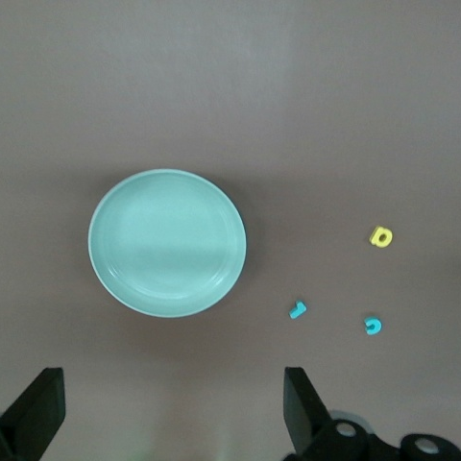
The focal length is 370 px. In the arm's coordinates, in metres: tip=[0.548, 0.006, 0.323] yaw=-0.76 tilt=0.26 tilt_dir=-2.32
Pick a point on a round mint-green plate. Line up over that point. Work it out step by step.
Round mint-green plate: at (169, 244)
Spot straight below the gripper: (189, 195)
Gap right in the picture ≈ -0.029 m
Gap up in the picture ≈ -0.066 m
Picture right, in the arm's axes = (cos(yaw), sin(yaw)) = (cos(-0.76), sin(-0.76)) = (0.725, -0.689)
Picture up, in the arm's axes = (-sin(yaw), cos(yaw)) = (0.689, 0.725)
Move = gap right · picture right + gap up · picture up = -0.029 · (0.725, -0.689) + (-0.066) · (0.689, 0.725) = (-0.066, -0.028) m
New position = tip + move = (0.548, 0.006) + (-0.066, -0.028) = (0.482, -0.022) m
Distance to move = √((-0.066)² + (-0.028)²) = 0.072 m
Lined up to begin with (within 0.02 m)? 0.072 ≥ 0.02, so no
